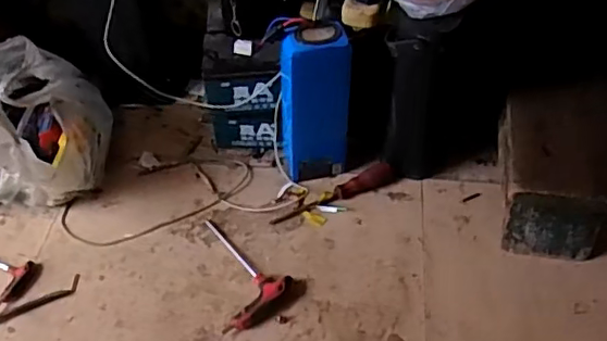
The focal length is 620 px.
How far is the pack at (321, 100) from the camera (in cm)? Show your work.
Endpoints: (321, 24), (319, 177)
Physical size ≈ 24.1 cm
Size in the image = √((321 - 319)² + (177 - 24)²) = 153 px
Depth = focal length · physical size / size in the image = 620 · 24.1 / 153 = 97.7 cm
